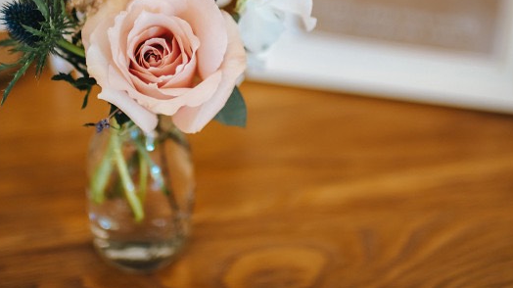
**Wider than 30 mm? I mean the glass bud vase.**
yes

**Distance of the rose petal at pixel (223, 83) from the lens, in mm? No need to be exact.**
~433 mm

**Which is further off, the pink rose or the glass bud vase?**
the glass bud vase

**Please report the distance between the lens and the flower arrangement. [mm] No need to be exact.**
~435 mm

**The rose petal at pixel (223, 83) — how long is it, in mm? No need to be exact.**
~50 mm

